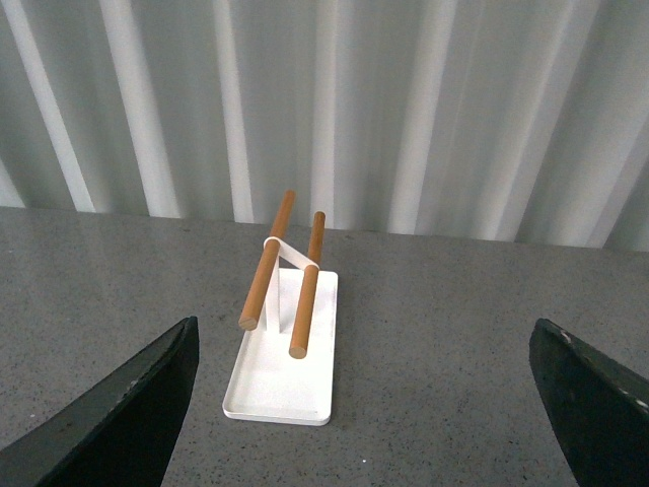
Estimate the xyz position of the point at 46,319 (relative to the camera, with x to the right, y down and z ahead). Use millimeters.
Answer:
(-343, 86, 495)

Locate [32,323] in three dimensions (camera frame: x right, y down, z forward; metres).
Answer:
(-0.355, 0.090, 0.489)

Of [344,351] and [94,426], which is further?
[344,351]

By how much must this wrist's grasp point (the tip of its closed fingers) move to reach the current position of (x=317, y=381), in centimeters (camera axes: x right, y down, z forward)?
(-1.5, 11.9, 32.6)

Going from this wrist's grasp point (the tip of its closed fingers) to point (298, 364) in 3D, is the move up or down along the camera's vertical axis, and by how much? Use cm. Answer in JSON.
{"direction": "down", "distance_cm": 10.6}

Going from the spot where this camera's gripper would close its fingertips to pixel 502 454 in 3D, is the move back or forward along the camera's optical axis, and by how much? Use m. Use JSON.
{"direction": "forward", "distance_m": 0.265}

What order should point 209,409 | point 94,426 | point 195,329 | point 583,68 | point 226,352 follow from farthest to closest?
point 583,68, point 226,352, point 209,409, point 195,329, point 94,426

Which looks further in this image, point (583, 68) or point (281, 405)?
point (583, 68)

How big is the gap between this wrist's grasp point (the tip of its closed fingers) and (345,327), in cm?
41.1

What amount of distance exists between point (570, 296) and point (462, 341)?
21.3cm

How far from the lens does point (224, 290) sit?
55.8 cm

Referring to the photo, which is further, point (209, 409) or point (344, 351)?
point (344, 351)

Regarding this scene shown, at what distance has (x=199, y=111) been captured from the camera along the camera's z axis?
0.651 meters

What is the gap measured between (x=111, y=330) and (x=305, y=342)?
28.5cm

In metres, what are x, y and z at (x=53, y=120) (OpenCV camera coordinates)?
(-0.434, -0.207, 0.641)

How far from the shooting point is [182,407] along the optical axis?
0.295 feet

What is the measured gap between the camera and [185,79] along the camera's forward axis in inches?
24.57

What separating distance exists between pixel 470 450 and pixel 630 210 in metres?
0.559

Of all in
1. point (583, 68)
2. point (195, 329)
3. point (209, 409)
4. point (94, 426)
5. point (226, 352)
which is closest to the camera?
point (94, 426)

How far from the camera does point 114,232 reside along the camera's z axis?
0.685 m

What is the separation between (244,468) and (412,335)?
0.809ft

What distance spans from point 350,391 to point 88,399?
379 mm

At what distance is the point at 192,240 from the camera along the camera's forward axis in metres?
0.673

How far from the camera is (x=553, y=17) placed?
1.713ft

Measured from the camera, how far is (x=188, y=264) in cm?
61.1

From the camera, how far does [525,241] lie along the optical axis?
73.4 cm

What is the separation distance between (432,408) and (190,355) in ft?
1.209
